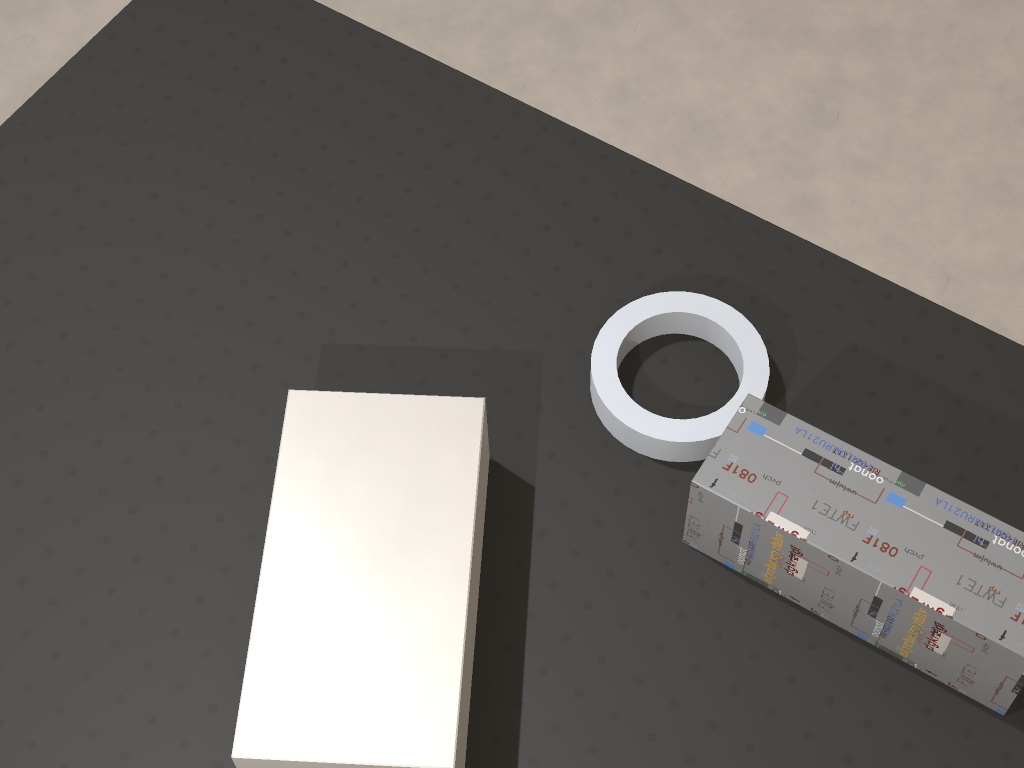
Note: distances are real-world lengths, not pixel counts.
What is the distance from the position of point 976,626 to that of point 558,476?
0.848 ft

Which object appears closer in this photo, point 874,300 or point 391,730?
point 391,730

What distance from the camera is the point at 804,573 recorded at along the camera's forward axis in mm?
893

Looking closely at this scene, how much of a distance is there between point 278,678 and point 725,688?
0.245 metres

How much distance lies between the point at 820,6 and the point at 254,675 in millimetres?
1668

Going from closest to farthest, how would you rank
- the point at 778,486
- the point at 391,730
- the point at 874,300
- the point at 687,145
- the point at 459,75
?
the point at 391,730, the point at 778,486, the point at 874,300, the point at 459,75, the point at 687,145

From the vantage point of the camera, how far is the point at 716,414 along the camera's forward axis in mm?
965

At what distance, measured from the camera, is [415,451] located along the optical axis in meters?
0.905

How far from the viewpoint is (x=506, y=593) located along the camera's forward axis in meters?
0.935

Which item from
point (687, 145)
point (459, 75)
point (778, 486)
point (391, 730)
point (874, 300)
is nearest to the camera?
point (391, 730)

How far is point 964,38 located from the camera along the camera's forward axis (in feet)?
7.303

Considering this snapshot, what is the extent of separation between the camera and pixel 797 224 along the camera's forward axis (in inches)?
81.47

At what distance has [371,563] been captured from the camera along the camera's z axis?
87.0cm

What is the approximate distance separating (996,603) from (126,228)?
0.593 metres

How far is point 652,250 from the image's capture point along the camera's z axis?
1058mm

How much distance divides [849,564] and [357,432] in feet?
0.904

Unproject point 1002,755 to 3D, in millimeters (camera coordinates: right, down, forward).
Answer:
(262, 198, 879)

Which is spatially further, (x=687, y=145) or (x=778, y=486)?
(x=687, y=145)

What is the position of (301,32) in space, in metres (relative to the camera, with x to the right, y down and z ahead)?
(-0.149, -0.249, 1.164)

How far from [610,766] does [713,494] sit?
156mm

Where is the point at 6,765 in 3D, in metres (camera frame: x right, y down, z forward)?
(-0.273, 0.206, 0.889)

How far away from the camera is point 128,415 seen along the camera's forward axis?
1.002 m
